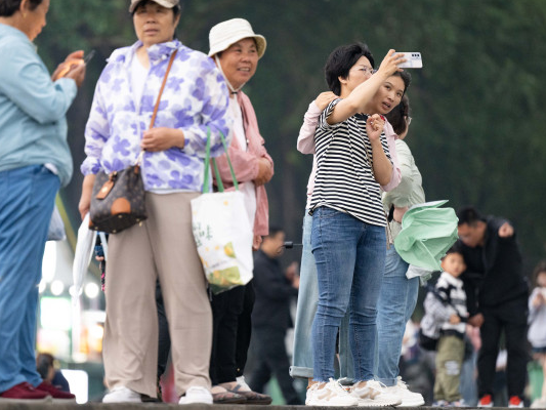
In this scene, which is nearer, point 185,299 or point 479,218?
point 185,299

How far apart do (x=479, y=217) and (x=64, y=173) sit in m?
11.9

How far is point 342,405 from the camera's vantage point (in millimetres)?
13265

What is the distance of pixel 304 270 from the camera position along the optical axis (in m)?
15.2

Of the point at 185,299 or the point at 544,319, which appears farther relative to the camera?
the point at 544,319

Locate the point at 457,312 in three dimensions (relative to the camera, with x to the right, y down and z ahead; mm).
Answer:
(1630, 946, 23422)

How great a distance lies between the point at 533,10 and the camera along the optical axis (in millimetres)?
61709

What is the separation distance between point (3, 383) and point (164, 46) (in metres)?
2.01

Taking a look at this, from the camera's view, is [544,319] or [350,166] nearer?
[350,166]

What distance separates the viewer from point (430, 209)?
16085 millimetres

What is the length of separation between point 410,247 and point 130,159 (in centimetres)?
418

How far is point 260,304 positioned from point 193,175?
14.2m

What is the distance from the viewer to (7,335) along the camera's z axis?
35.8 ft

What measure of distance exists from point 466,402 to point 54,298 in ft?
62.4

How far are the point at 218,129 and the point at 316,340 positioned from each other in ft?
6.40

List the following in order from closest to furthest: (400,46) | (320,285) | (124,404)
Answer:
(124,404)
(320,285)
(400,46)

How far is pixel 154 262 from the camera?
1201cm

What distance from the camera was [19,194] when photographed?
436 inches

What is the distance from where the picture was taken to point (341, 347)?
50.8 feet

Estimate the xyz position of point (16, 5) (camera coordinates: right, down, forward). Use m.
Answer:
(-1.11, -0.86, 11.47)

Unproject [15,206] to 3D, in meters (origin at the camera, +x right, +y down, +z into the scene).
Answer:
(-1.08, 0.01, 11.09)

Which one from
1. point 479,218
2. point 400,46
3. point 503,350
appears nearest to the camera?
point 479,218

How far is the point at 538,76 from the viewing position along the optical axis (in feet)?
205
